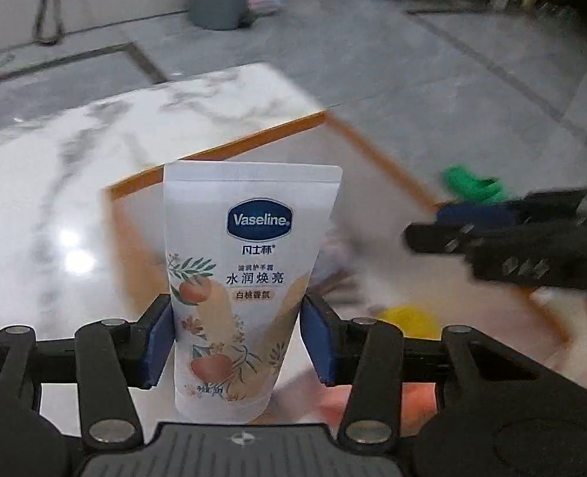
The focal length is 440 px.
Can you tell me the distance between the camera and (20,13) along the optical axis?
3.919 feet

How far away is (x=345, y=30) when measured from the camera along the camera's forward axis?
1.825 meters

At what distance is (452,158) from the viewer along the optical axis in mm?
1317

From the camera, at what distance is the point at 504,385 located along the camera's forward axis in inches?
2.81

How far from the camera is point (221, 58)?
1442mm

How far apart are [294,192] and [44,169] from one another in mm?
407

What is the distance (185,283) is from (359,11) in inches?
90.53

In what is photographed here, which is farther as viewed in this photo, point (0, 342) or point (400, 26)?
point (400, 26)

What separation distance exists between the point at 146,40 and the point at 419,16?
1606 mm

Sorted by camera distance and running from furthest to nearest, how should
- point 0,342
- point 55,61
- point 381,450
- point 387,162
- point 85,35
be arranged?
point 85,35, point 55,61, point 387,162, point 0,342, point 381,450

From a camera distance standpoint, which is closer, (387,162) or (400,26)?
(387,162)

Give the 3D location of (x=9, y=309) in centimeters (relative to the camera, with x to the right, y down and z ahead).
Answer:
(-23.3, 6.4, 30.5)

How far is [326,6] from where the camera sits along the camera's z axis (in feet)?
6.583

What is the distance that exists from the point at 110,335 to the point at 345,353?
2.31 inches

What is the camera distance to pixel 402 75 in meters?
1.638

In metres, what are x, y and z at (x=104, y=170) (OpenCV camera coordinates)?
(-0.199, -0.071, 0.429)

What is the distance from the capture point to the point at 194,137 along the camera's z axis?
0.491 metres

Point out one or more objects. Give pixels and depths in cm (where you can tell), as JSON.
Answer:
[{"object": "Vaseline tube", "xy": [248, 277], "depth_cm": 12.0}, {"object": "orange box", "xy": [227, 151]}]
